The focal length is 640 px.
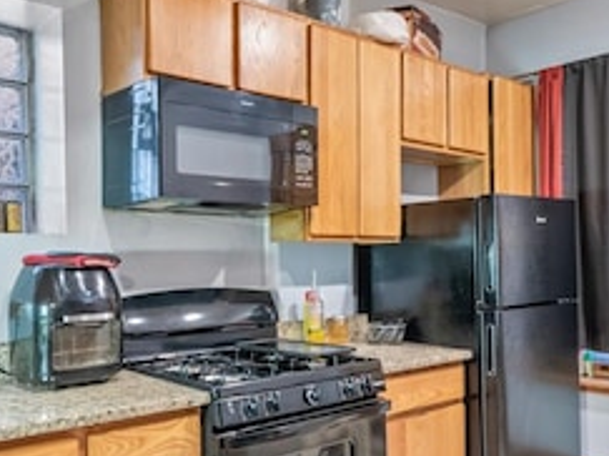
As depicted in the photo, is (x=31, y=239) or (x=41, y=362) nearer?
(x=41, y=362)

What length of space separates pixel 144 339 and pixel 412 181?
194 centimetres

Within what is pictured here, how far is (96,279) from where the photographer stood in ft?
6.53

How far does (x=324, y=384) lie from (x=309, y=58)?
4.47 feet

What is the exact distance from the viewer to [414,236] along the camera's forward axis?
3109mm

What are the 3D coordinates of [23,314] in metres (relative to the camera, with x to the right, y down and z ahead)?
(-0.87, 0.27, 1.87)

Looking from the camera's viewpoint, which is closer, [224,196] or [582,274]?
[224,196]

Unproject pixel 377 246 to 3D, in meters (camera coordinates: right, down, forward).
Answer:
(0.33, 0.10, 3.28)

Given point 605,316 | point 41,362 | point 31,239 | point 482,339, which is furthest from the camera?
point 605,316

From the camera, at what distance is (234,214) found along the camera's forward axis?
2.80 meters

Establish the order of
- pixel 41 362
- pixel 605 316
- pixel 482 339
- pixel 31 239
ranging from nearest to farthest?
pixel 41 362, pixel 31 239, pixel 482 339, pixel 605 316

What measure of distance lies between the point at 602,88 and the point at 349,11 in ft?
4.70

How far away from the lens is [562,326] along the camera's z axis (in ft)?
10.2

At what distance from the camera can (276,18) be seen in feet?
8.53

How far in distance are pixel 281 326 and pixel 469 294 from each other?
2.74 ft

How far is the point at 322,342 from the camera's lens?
2.92 metres

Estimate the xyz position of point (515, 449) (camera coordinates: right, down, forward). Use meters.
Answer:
(0.87, 0.95, 2.81)

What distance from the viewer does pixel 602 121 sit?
12.2ft

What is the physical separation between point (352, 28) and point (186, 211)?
4.06 ft

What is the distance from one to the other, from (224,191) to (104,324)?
67 cm

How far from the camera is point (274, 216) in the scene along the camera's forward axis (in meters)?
2.89

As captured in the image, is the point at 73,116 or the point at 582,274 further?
the point at 582,274

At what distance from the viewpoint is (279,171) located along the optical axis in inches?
99.7
